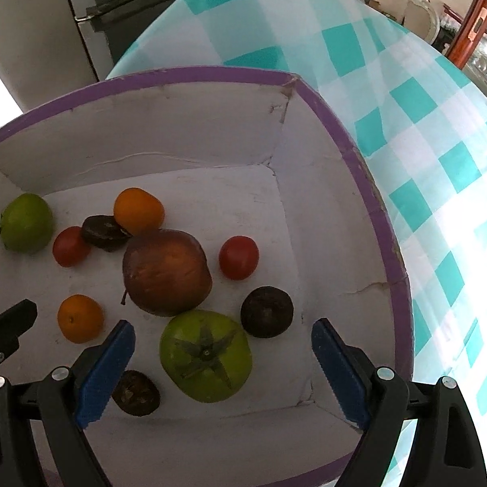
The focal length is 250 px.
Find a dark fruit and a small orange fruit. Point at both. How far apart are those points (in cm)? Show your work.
Dark fruit: at (268, 309), depth ≈ 17.5 cm
Small orange fruit: at (138, 212), depth ≈ 19.2 cm
Difference in the image plane ≈ 12.6 cm
Depth difference = 19.2 - 17.5 = 1.7 cm
Total distance = √(difference in the image plane² + depth difference²) = √(12.6² + 1.7²) = 12.7 cm
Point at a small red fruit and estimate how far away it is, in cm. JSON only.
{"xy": [72, 249], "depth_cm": 19.3}
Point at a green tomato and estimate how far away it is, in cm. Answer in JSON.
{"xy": [205, 354], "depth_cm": 14.2}
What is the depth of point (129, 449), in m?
0.125
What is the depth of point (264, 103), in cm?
17.1
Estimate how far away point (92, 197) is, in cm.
23.7
